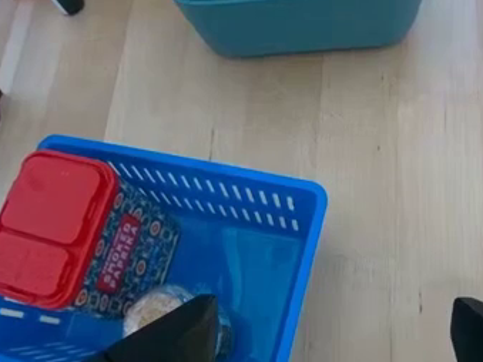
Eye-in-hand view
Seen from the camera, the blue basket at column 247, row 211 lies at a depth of 10 in.
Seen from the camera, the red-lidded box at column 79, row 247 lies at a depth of 7 in.
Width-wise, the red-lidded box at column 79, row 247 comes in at 3 in.
